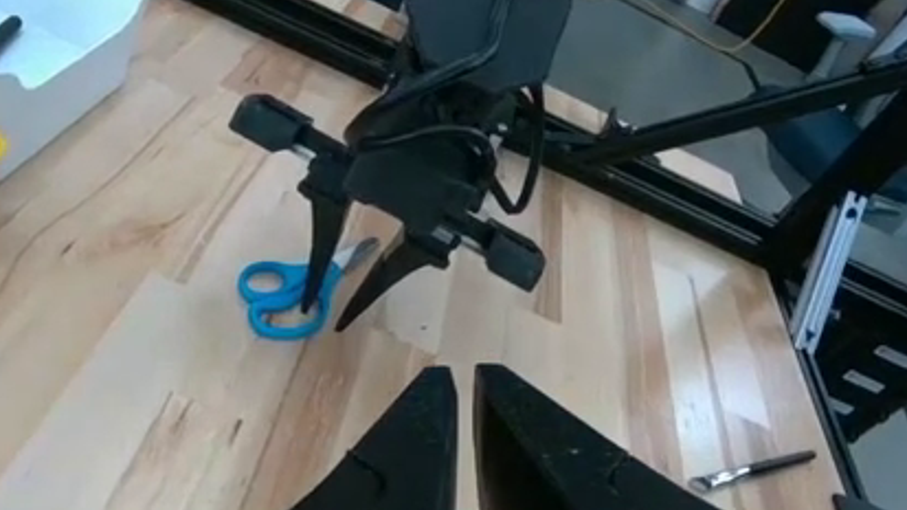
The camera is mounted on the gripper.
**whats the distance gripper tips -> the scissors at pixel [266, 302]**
Around 31.9 centimetres to the scissors at pixel [266, 302].

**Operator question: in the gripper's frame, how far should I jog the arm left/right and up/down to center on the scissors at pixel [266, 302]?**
Shift 9.3 centimetres to the left and 10.0 centimetres down.

